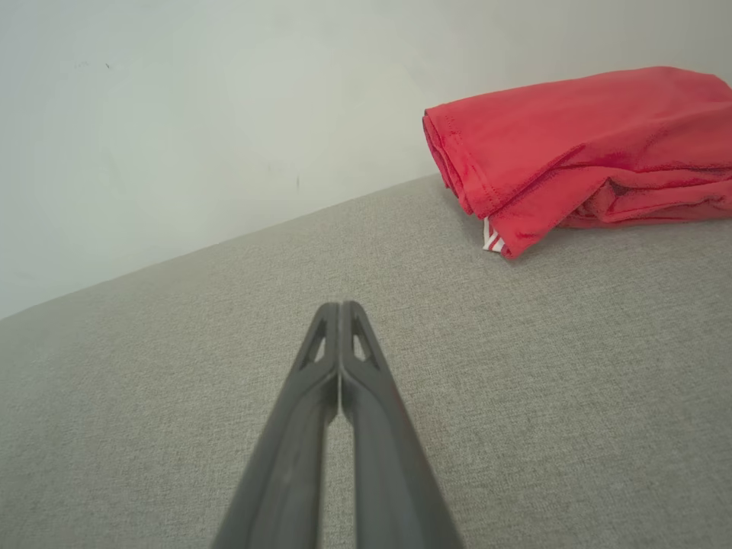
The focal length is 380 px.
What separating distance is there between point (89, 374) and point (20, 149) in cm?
52.2

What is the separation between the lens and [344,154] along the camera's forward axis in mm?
593

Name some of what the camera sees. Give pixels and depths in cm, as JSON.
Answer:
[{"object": "folded garment", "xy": [608, 149], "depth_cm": 23.1}]

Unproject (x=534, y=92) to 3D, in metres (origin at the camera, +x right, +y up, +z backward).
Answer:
(0.131, 0.142, -0.307)

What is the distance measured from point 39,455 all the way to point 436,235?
0.32 meters

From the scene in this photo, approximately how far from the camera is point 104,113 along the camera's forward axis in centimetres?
56.1

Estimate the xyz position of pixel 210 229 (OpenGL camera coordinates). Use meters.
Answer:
(-0.270, 0.077, -0.650)

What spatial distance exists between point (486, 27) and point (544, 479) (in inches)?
21.91

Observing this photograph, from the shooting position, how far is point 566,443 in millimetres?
156

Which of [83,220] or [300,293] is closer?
[300,293]

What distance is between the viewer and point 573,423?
0.16 metres

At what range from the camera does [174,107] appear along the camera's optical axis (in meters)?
0.56

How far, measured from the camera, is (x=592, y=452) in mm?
151

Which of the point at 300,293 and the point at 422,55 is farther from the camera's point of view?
the point at 422,55

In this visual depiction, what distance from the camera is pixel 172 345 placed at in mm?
285

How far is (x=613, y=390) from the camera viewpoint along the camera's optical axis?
0.551 ft

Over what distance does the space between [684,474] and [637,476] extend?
1.6cm

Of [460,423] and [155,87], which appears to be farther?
[155,87]
